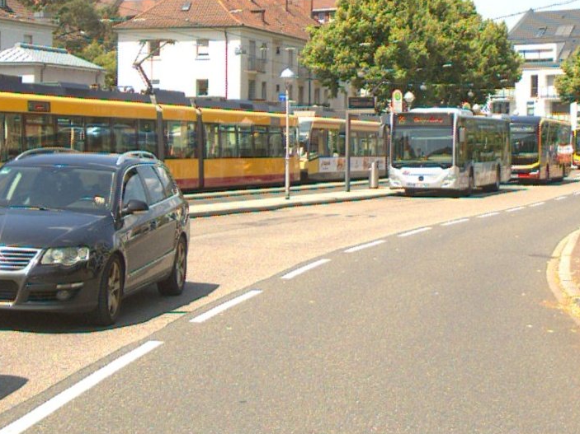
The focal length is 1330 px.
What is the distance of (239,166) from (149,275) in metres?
37.6

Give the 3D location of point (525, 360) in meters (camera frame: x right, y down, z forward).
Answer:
(1.80, 1.04, 10.30)

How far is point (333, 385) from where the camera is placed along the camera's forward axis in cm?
896

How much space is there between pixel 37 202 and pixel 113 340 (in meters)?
3.35

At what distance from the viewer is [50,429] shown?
7.30 metres

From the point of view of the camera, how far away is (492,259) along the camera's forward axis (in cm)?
2036

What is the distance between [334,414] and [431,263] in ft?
37.8

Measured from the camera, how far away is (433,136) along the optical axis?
47564 millimetres

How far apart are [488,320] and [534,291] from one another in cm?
331

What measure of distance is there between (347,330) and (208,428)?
441cm

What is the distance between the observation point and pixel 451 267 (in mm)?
18758

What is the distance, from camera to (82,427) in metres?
7.51

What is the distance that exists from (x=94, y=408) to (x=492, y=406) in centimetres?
245

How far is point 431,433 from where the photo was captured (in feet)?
24.3

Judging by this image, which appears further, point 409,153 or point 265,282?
point 409,153

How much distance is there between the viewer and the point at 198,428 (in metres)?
7.49

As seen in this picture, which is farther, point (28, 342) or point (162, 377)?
point (28, 342)

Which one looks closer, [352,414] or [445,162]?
[352,414]

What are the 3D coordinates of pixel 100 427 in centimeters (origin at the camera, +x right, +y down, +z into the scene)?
(-105, 111, 739)

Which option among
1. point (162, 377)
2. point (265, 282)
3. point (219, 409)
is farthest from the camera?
point (265, 282)

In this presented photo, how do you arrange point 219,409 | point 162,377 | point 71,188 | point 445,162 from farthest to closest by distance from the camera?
point 445,162 > point 71,188 > point 162,377 > point 219,409

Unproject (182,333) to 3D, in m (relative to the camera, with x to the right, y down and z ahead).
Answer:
(-0.91, 0.94, 11.37)

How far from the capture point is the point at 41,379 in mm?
8929
